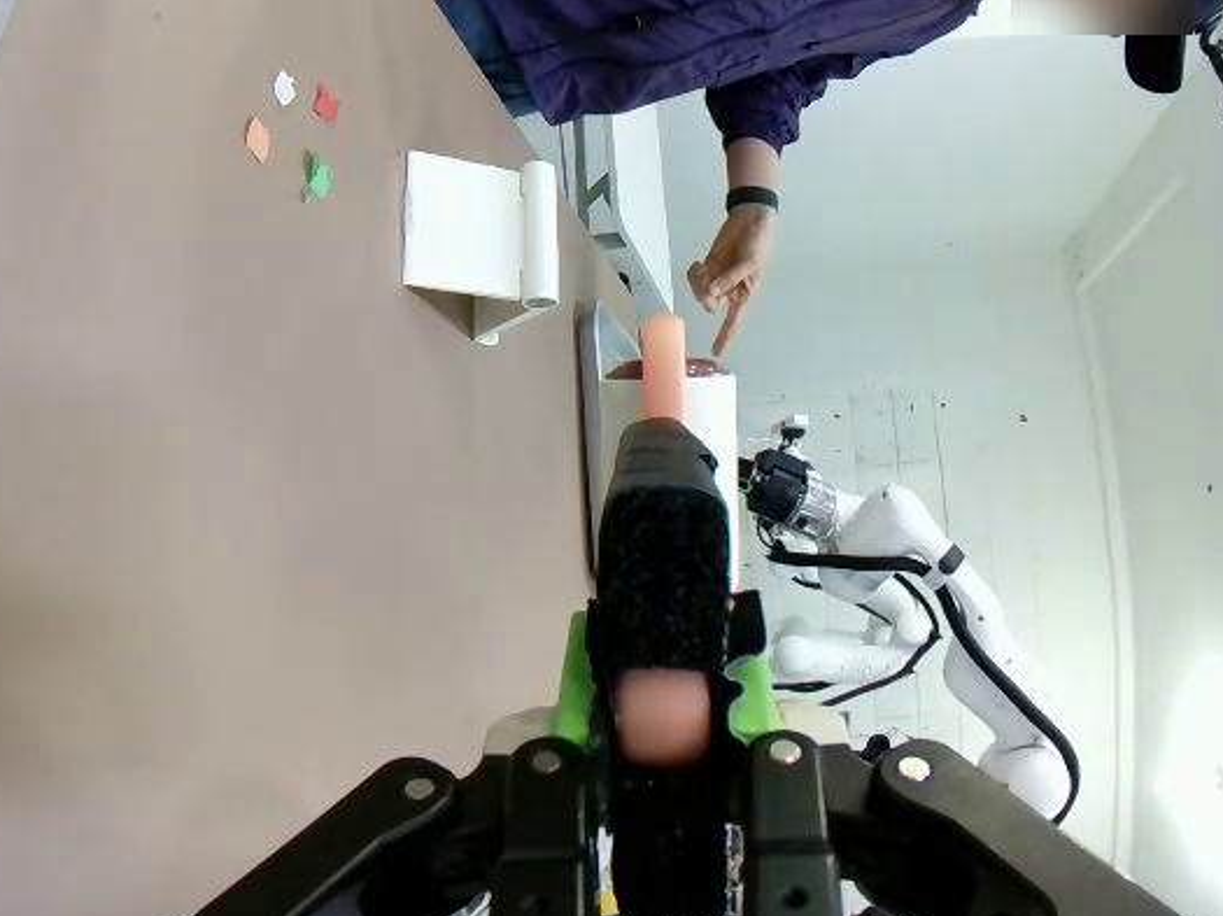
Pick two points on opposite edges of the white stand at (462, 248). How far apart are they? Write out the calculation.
Actual size ≈ 10.9 cm
Endpoints: (404, 248), (557, 248)
Size in the image = 557 - 404 = 153 px
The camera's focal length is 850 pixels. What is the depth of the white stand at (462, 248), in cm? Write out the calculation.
Depth = focal length × actual size / size in the image = 850 × 10.9 / 153 = 60.6 cm
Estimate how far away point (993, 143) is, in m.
3.19
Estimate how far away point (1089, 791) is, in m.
3.18
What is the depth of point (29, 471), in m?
0.24
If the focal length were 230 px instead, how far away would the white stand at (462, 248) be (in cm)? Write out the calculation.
Depth = focal length × actual size / size in the image = 230 × 10.9 / 153 = 16.4 cm
